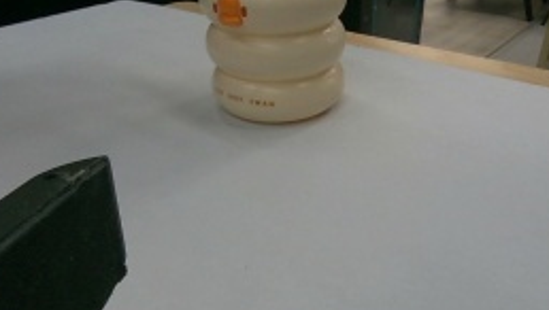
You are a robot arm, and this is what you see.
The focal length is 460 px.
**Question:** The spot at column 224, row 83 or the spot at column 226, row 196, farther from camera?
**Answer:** the spot at column 224, row 83

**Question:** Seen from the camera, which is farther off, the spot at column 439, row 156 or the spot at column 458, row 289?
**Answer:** the spot at column 439, row 156

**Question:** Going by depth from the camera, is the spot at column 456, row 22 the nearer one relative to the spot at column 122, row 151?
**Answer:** no

